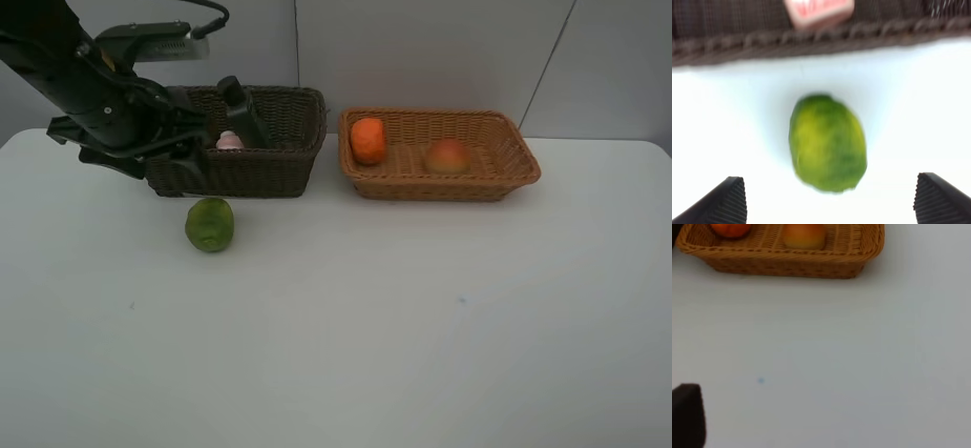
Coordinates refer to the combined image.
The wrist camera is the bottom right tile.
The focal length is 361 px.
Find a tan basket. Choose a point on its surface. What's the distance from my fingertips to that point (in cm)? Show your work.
Where the fingertips would meet: pixel (843, 399), depth ≈ 12.0 cm
Tan basket: pixel (870, 250), depth ≈ 48.7 cm
Ahead = object depth - fingertip depth = 48.7 - 12.0 = 36.7 cm
Right of the fingertips ≈ 5.1 cm
Down from the fingertips ≈ -10.6 cm
Distance = sqrt(ahead^2 + right^2 + down^2) = sqrt(36.7^2 + 5.1^2 + (-10.6)^2) = 38.5 cm
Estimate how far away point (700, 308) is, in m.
0.52
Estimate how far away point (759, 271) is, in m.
0.54
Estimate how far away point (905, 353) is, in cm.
44.8
